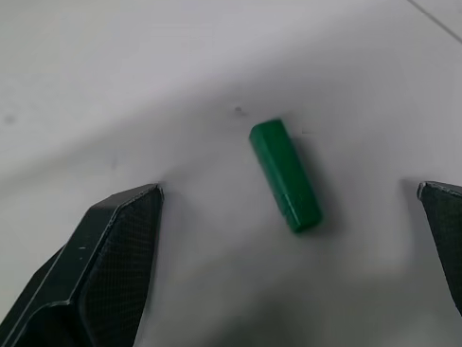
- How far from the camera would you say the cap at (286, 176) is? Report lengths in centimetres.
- 10.4 centimetres
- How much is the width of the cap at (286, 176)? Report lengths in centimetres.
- 1.1 centimetres
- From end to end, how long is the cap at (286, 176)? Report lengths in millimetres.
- 34 millimetres
